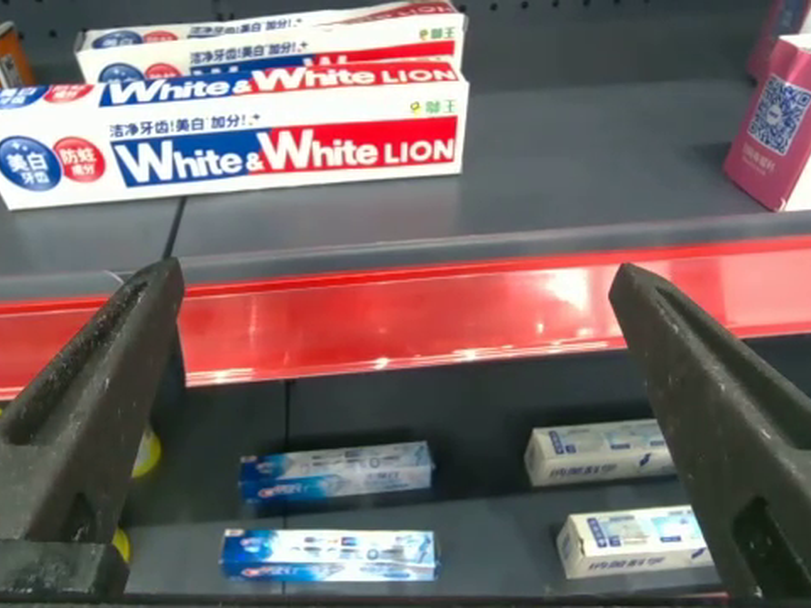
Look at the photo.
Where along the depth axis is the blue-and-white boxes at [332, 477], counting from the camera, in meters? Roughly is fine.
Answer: 0.59 meters
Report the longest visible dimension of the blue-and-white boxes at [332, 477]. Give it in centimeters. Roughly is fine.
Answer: 20 centimeters
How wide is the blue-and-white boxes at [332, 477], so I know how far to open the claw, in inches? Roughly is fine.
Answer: 2 inches
